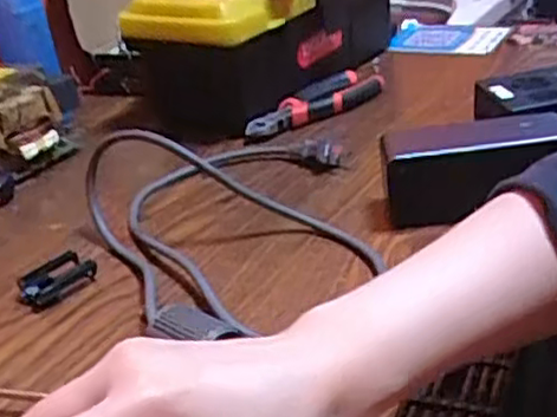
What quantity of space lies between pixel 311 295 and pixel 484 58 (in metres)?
0.431

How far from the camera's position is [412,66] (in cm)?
81.4

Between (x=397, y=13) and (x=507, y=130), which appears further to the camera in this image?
(x=397, y=13)

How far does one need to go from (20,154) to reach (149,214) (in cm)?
14.9

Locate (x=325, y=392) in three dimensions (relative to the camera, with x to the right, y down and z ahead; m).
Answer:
(0.016, 0.064, 0.272)

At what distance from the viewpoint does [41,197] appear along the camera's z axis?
26.89 inches

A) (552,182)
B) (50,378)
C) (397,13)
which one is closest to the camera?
(552,182)

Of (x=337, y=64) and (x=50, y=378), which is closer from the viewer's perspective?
(x=50, y=378)

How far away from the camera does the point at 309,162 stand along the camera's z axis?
63.1 cm

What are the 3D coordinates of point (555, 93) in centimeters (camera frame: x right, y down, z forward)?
(20.7, -8.6, 58.0)

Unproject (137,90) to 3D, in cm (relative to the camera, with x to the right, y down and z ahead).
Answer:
(-13.9, -11.7, 78.8)

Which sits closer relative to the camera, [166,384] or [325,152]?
[166,384]

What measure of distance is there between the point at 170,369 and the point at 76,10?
0.652 meters

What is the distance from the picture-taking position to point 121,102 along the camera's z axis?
2.614 feet

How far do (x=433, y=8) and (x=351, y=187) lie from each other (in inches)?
27.83

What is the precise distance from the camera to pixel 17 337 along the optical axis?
483mm

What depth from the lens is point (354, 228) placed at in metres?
0.548

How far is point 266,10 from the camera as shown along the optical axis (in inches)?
26.55

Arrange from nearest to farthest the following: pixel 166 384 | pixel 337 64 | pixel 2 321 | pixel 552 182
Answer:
pixel 166 384
pixel 552 182
pixel 2 321
pixel 337 64

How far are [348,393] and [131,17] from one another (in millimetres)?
485

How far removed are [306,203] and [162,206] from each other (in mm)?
113

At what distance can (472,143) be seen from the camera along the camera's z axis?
508 mm

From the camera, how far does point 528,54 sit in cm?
79.2
